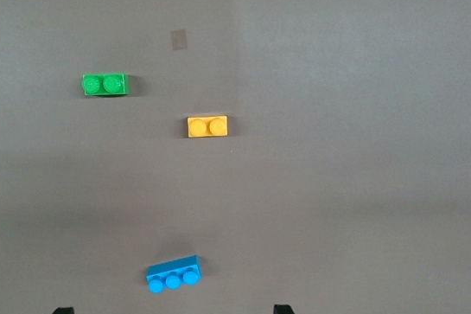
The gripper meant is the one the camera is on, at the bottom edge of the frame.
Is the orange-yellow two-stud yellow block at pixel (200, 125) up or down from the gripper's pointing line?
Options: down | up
up
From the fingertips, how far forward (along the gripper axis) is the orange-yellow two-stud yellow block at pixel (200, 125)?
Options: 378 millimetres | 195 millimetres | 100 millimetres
378 millimetres
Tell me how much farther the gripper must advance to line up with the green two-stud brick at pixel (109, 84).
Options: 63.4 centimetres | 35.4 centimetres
35.4 centimetres
